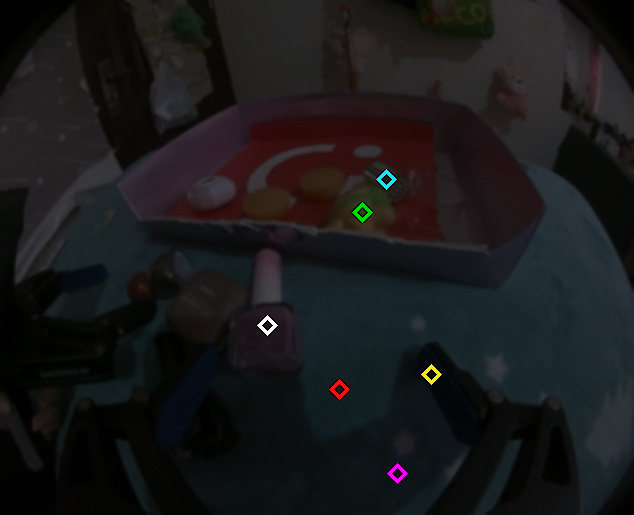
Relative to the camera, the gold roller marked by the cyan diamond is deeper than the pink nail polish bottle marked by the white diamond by 5.6 cm.
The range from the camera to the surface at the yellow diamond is 9.3 cm.
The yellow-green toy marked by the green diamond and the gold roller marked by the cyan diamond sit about 6.0 cm from each other.
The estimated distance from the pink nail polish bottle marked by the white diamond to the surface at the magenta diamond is 9.5 cm.
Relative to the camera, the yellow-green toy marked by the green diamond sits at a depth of 13.1 cm.
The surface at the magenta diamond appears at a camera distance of 7.7 cm.
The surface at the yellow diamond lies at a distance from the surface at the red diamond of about 4.4 cm.
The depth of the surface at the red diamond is 10.8 cm.
